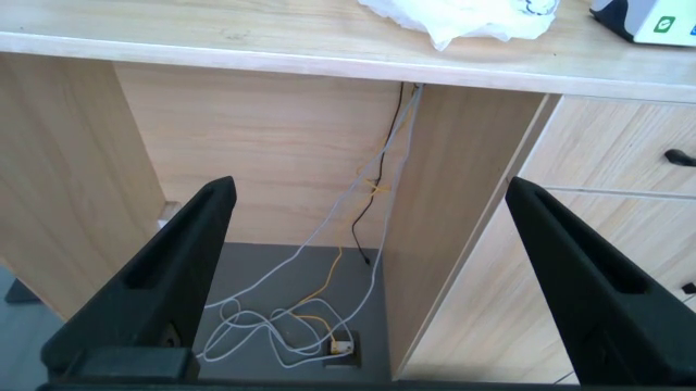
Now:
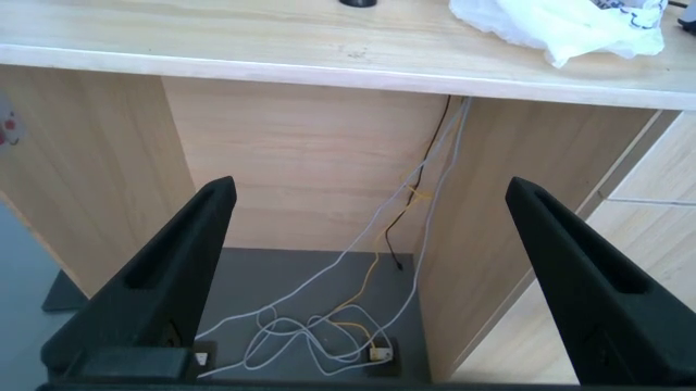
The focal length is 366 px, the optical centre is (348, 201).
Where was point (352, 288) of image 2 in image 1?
[318, 282]
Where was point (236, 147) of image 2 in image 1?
[196, 139]
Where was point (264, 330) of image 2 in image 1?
[227, 323]
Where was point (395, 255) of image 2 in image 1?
[362, 250]
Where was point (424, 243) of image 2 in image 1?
[388, 238]
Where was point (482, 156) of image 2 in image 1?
[429, 149]
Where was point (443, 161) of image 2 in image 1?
[401, 155]
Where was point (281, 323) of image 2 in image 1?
[244, 315]
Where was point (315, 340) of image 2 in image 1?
[277, 333]
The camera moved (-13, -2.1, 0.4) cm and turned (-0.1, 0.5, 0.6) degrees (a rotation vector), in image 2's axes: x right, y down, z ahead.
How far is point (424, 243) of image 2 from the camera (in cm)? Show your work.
Match in image 1: (388, 238)
Lens distortion: small
Corrected for the turn = (388, 238) rotated by (0.1, -0.5, -0.6) degrees = (385, 237)
Parallax in x = 385 - 424 = -39 px
Pixels from centre = 385 - 348 = 37 px
Depth = (focal length * move right - pixels from centre * move ahead) / parallax = (366 * (-13) - 37 * 0.4) / (-39) = (-4758 - 14.8) / (-39) = -4772.8 / (-39) = 122.4 cm
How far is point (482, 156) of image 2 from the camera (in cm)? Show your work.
Match in image 1: (429, 149)
Lens distortion: small
Corrected for the turn = (429, 149) rotated by (0.1, -0.5, -0.6) degrees = (425, 148)
Parallax in x = 425 - 482 = -57 px
Pixels from centre = 425 - 348 = 77 px
Depth = (focal length * move right - pixels from centre * move ahead) / parallax = (366 * (-13) - 77 * 0.4) / (-57) = (-4758 - 30.8) / (-57) = -4788.8 / (-57) = 84.0 cm
